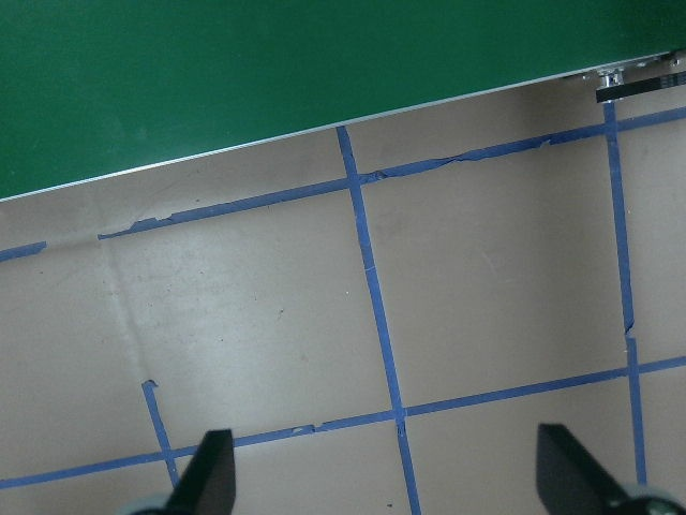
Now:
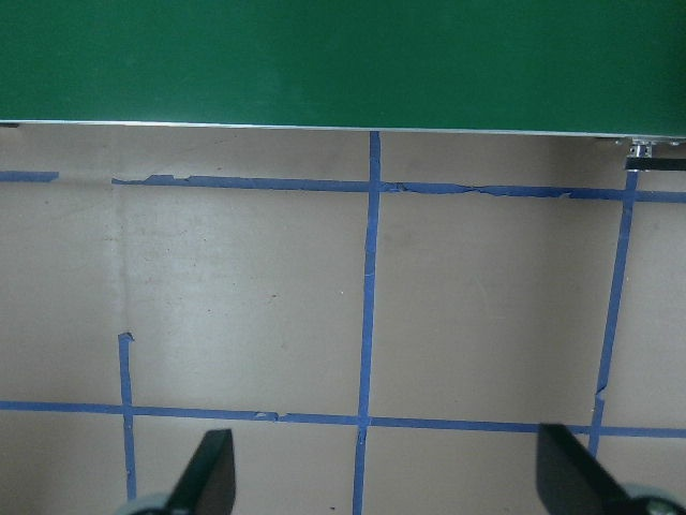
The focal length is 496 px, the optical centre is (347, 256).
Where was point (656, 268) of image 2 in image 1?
[655, 194]
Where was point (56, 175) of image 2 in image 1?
[44, 244]
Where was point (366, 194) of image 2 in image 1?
[347, 191]
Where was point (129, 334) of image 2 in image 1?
[151, 381]
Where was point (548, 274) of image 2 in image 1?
[547, 225]
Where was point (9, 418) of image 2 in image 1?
[57, 488]
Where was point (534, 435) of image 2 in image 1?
[573, 389]
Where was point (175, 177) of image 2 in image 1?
[158, 219]
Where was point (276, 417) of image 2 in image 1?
[312, 429]
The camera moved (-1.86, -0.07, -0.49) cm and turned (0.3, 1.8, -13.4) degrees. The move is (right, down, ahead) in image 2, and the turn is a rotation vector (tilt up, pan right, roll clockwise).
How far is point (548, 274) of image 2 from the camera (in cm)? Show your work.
In image 1: (547, 225)
Lens distortion: small
Corrected for the turn = (547, 225) rotated by (-0.3, -1.8, 13.4) degrees = (531, 273)
Parallax in x = 531 − 548 = -17 px
Pixels from centre = 531 − 347 = 184 px
Depth = (focal length × move right − pixels from centre × move ahead) / parallax = (496 × (-1.86) − 184 × (-0.49)) / (-17) = (-922.56 − (-90.16)) / (-17) = -832.4 / (-17) = 49.0 cm
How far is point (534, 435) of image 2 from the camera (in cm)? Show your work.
In image 1: (573, 389)
Lens distortion: small
Corrected for the turn = (573, 389) rotated by (-0.3, -1.8, 13.4) degrees = (518, 437)
Parallax in x = 518 − 534 = -16 px
Pixels from centre = 518 − 347 = 171 px
Depth = (focal length × move right − pixels from centre × move ahead) / parallax = (496 × (-1.86) − 171 × (-0.49)) / (-16) = (-922.56 − (-83.79)) / (-16) = -838.77 / (-16) = 52.4 cm
